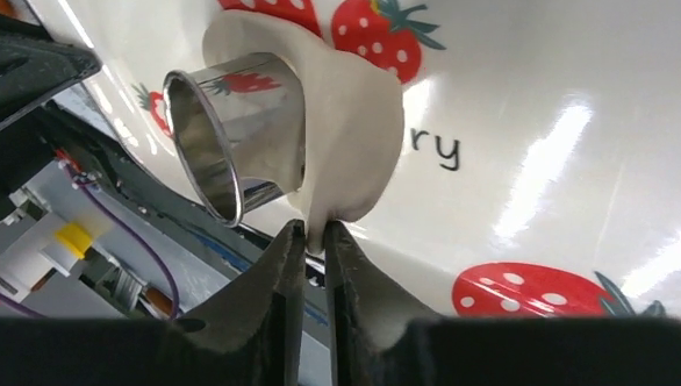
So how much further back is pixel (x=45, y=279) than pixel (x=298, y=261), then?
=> ~764 mm
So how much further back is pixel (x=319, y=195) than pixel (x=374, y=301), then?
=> ~80 mm
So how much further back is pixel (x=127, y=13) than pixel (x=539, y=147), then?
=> ~78 mm
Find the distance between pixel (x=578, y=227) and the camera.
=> ~166 mm
